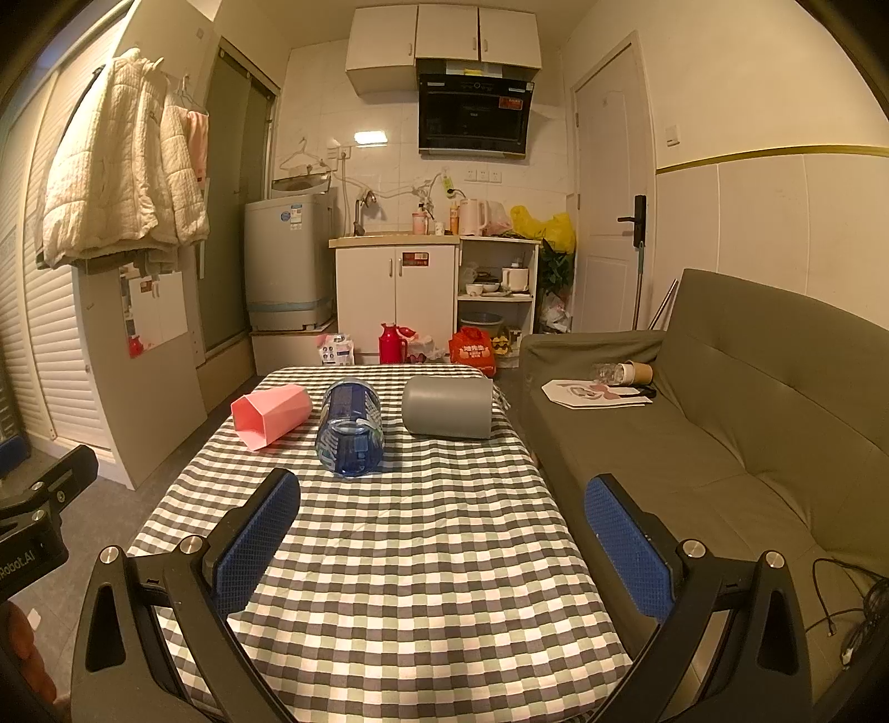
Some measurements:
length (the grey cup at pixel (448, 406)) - 4.0 inches.
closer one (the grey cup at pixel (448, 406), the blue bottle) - The blue bottle.
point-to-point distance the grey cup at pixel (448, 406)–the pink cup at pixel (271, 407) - 8.0 inches.
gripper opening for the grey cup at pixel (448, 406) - 2.8 inches.
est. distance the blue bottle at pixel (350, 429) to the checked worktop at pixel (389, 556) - 5.0 inches.
